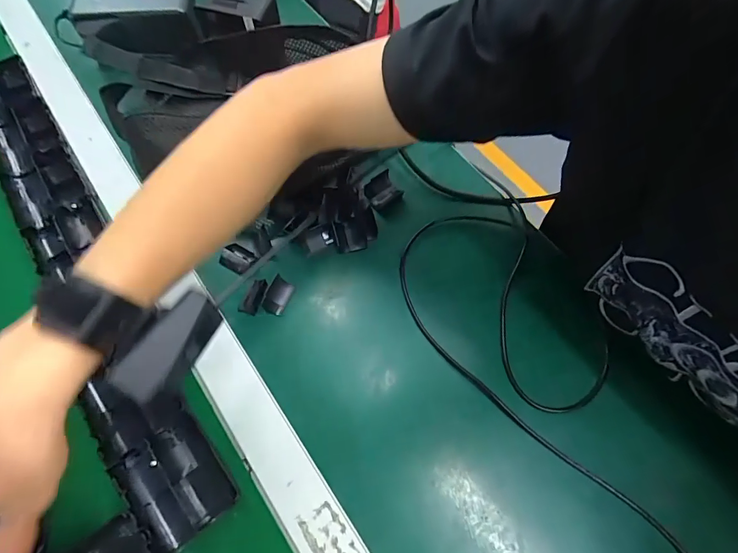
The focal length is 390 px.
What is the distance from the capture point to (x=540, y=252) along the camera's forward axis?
1.204 ft

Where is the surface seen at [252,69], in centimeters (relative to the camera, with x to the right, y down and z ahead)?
(-13.6, -24.2, 46.1)

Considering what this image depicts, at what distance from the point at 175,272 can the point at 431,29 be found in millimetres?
225

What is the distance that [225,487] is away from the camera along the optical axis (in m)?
0.308

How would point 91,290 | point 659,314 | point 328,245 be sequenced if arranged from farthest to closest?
point 328,245 > point 659,314 > point 91,290

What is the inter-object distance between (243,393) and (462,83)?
0.946ft

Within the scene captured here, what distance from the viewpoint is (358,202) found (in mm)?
399

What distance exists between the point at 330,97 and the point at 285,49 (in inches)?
9.50

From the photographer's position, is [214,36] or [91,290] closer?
[91,290]

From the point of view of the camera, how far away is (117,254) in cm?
24.8

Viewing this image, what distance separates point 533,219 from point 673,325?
244 mm

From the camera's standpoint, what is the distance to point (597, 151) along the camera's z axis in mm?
310

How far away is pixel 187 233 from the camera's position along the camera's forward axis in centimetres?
26.7

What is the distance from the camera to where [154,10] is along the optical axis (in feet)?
1.424

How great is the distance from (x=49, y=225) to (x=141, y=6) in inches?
10.15

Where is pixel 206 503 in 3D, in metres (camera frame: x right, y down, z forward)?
(-0.123, 0.172, 0.298)

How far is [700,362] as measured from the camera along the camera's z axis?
272mm

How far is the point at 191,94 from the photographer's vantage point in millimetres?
447

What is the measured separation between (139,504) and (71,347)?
0.482ft

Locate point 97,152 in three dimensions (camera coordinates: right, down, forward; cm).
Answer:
(-29.7, -13.6, 43.1)

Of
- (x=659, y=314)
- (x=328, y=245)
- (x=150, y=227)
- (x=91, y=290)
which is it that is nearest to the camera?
(x=91, y=290)

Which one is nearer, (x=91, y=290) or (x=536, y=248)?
(x=91, y=290)

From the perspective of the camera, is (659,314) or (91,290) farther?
(659,314)
